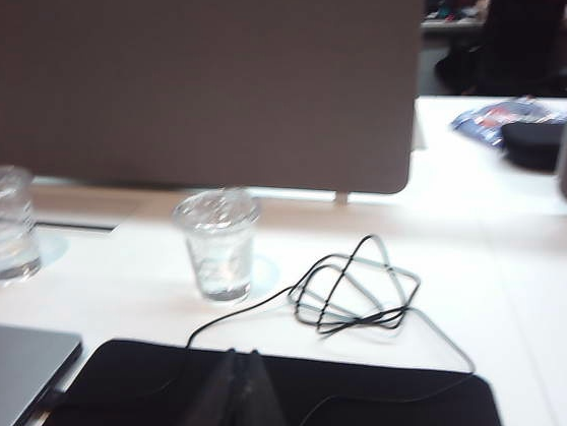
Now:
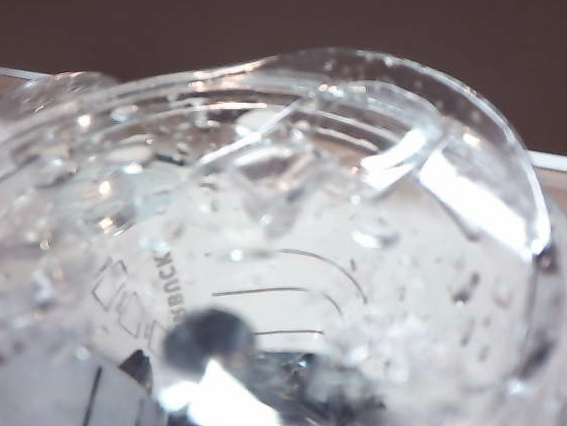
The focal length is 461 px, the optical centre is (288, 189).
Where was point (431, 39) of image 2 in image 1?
[227, 130]
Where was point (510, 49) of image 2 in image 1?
[270, 134]
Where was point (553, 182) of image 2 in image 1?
[308, 207]
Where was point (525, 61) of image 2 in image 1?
[279, 140]
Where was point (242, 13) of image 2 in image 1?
[98, 116]
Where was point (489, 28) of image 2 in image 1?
[257, 124]
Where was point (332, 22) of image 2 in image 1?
[164, 121]
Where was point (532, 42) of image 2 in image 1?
[280, 130]
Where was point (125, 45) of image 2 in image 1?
out of view
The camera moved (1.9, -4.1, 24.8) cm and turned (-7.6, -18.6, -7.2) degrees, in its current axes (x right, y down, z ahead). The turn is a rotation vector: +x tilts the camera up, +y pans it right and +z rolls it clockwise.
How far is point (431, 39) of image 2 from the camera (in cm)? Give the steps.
Same point in image 1: (227, 130)
Lens distortion: small
Without the rotation = (227, 130) rotated by (7.6, 18.6, 7.2) degrees = (391, 67)
Shift in x = 391 − 431 = -40 px
Pixels from centre = 391 − 288 = 103 px
Depth = (focal length × move right − pixels from centre × move ahead) / shift = (461 × 1.9 − 103 × 24.8) / (-40) = (875.9 − 2554.4) / (-40) = -1678.5 / (-40) = 42.0 cm
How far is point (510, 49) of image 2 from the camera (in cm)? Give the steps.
Same point in image 1: (270, 134)
Lens distortion: small
Without the rotation = (270, 134) rotated by (7.6, 18.6, 7.2) degrees = (437, 74)
Shift in x = 437 − 510 = -73 px
Pixels from centre = 437 − 288 = 149 px
Depth = (focal length × move right − pixels from centre × move ahead) / shift = (461 × 1.9 − 149 × 24.8) / (-73) = (875.9 − 3695.2) / (-73) = -2819.3 / (-73) = 38.6 cm
